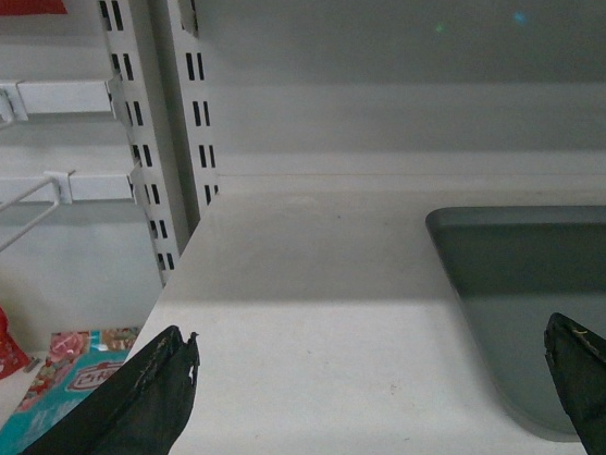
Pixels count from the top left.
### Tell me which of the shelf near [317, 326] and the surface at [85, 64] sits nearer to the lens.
The shelf near [317, 326].

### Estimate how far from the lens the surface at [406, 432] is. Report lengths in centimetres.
23.8 cm.

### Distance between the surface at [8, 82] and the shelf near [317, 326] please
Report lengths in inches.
15.7 in.

